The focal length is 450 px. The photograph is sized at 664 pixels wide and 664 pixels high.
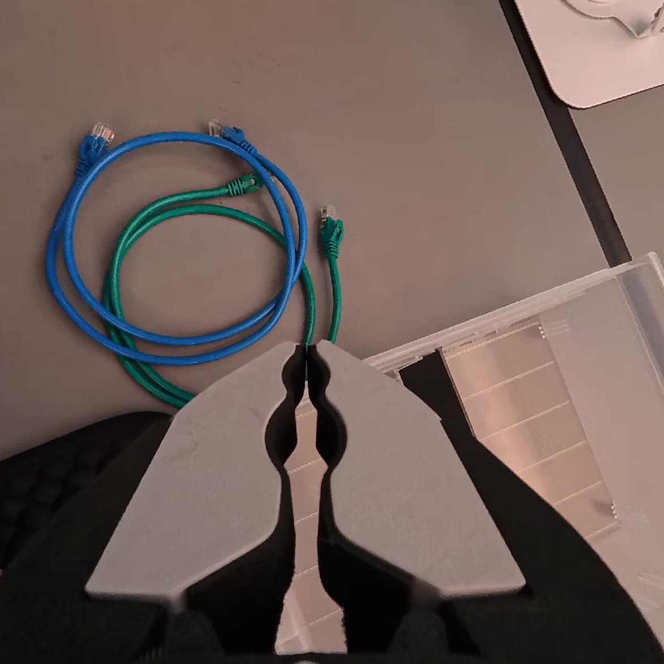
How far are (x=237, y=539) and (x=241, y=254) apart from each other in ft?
0.962

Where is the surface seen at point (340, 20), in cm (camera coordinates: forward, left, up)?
(39.7, -0.5, 24.9)

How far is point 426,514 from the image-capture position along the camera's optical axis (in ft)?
0.243

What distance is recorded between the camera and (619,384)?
38.0 cm

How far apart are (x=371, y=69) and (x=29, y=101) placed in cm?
25.9

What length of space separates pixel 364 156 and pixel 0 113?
0.263 metres

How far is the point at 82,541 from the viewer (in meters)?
0.067

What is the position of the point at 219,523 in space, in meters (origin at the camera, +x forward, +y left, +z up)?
(0.071, 0.018, -0.032)

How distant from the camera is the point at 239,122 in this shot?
0.362 meters

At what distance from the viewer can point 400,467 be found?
84 mm

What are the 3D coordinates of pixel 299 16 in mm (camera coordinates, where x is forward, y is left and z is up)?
(390, 27, 248)

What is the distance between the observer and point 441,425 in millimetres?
96

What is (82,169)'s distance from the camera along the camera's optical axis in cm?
32.0

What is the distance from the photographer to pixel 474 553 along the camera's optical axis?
0.221 ft

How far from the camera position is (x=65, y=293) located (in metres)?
0.310
